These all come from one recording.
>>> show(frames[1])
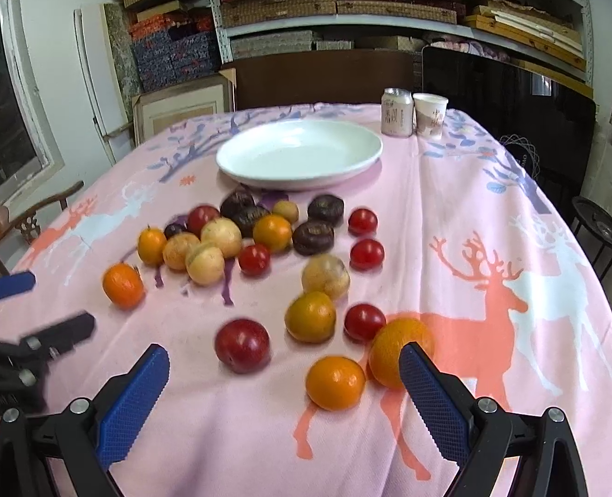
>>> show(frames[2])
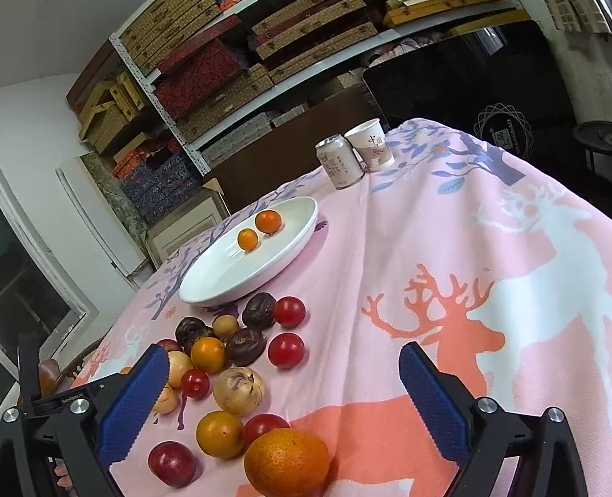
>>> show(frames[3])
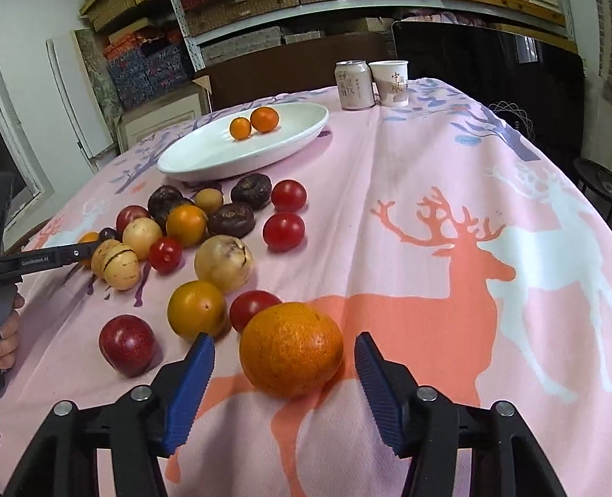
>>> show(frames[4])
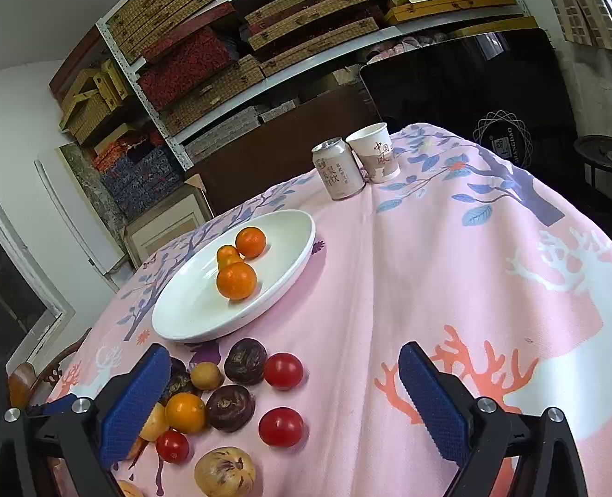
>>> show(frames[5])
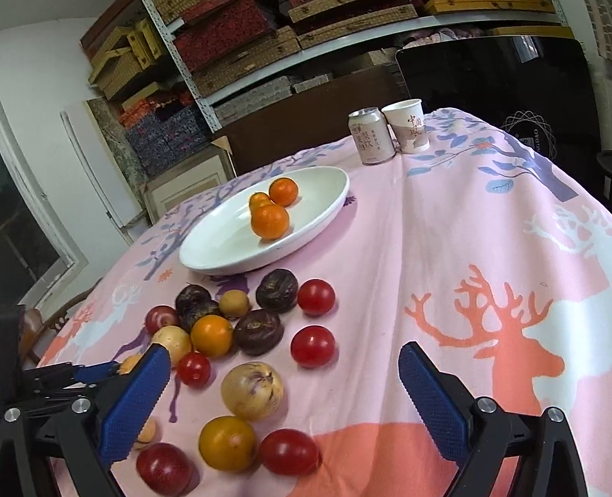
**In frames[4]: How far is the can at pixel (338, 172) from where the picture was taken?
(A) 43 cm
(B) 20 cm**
A

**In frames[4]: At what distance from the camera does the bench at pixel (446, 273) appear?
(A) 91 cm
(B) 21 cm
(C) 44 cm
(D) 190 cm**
B

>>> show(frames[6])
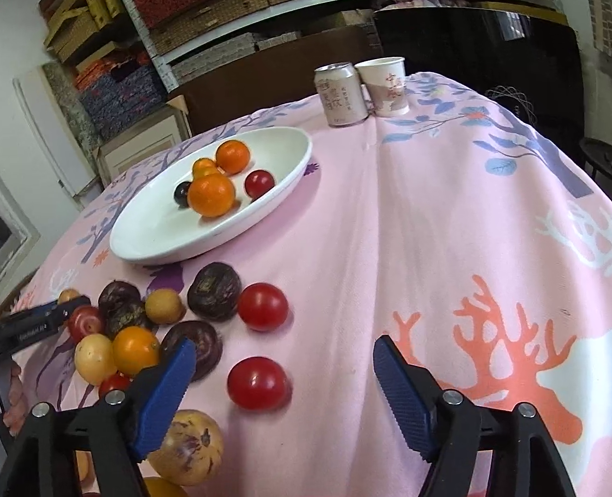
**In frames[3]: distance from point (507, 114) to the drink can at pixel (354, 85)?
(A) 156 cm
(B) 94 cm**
B

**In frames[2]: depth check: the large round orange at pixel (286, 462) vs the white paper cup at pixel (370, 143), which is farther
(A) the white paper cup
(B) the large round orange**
A

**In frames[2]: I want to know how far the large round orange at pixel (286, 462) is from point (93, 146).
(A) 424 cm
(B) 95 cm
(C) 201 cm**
C

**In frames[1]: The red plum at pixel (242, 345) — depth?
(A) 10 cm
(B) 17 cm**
B

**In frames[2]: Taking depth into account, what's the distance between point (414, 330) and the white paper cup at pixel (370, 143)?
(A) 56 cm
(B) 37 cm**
B

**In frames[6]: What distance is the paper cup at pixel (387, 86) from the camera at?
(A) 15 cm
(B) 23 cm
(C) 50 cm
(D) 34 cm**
D

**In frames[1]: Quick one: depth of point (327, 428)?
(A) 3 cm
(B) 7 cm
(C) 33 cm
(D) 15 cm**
D

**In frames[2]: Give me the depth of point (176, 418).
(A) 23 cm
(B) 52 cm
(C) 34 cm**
A

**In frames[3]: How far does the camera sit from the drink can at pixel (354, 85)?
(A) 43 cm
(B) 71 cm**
A

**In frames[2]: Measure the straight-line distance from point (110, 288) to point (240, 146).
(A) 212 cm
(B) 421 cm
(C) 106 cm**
C

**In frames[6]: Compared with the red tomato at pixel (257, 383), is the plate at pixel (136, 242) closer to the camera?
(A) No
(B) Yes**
A

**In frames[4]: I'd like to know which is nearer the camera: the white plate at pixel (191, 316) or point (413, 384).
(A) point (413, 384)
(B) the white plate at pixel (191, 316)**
A

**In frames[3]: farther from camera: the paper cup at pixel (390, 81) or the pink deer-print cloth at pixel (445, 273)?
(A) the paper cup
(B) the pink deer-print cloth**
A

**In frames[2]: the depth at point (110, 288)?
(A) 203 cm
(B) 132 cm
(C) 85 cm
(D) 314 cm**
B

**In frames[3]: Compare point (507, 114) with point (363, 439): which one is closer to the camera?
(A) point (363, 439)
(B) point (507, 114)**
A

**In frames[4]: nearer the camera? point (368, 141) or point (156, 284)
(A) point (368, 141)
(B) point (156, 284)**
A

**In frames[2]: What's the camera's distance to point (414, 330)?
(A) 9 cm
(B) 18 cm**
B

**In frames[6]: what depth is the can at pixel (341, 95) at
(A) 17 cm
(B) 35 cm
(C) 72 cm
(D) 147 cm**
B

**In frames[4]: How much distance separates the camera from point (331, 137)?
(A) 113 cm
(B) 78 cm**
A

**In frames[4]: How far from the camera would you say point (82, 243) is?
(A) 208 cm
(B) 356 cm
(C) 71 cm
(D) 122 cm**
D

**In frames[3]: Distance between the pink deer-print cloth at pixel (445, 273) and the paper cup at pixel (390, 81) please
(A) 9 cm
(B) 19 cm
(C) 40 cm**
C

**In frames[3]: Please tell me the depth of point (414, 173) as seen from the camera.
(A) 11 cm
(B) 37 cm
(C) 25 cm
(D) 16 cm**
C

